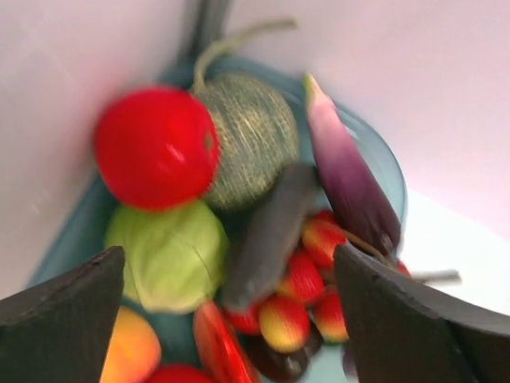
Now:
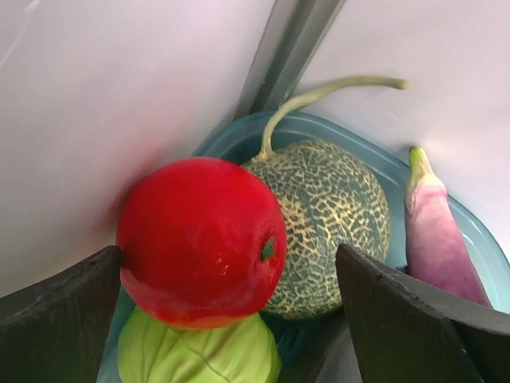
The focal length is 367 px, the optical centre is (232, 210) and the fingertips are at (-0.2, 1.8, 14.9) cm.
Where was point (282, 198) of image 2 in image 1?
[211, 115]
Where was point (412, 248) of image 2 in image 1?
[316, 150]
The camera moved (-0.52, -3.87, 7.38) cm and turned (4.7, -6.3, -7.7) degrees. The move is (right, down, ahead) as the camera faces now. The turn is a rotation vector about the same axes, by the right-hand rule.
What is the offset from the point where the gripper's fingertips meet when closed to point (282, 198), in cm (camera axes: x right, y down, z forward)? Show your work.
In image 1: (211, 115)
Lens distortion: small
Corrected for the turn = (211, 115) rotated by (-4.7, 6.3, 7.7) degrees = (262, 147)
Disparity in y = 147 − 198 = -51 px
Pixels from centre = 147 − 210 = -63 px
Depth = (focal length × move down − pixels from centre × move ahead) / disparity = (367 × (-3.87) − (-63) × 7.38) / (-51) = (-1420.29 − (-464.94)) / (-51) = -955.35 / (-51) = 18.7 cm
Right of the camera = (x − centre x) × depth / focal length = (282 − 232) × 18.7 / 367 = 2.5 cm
Down from the camera = (y − centre y) × depth / focal length = (198 − 210) × 18.7 / 367 = -0.6 cm
Offset = (right, down, depth) − fingertips = (2.5, -0.6, 18.7) − (-0.2, 1.8, 14.9) = (2.7, -2.4, 3.8) cm
Between the fingers? no
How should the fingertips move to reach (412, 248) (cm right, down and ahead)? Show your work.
In image 1: (316, 150)
Lens distortion: small
Corrected for the turn = (316, 150) rotated by (-4.7, 6.3, 7.7) degrees = (364, 194)
Disparity in y = 194 − 248 = -54 px
Pixels from centre = 194 − 210 = -16 px
Depth = (focal length × move down − pixels from centre × move ahead) / disparity = (367 × (-3.87) − (-16) × 7.38) / (-54) = (-1420.29 − (-118.08)) / (-54) = -1302.21 / (-54) = 24.1 cm
Right of the camera = (x − centre x) × depth / focal length = (412 − 232) × 24.1 / 367 = 11.8 cm
Down from the camera = (y − centre y) × depth / focal length = (248 − 210) × 24.1 / 367 = 2.5 cm
Offset = (right, down, depth) − fingertips = (11.8, 2.5, 24.1) − (-0.2, 1.8, 14.9) = (12.0, 0.7, 9.2) cm
Between the fingers? no
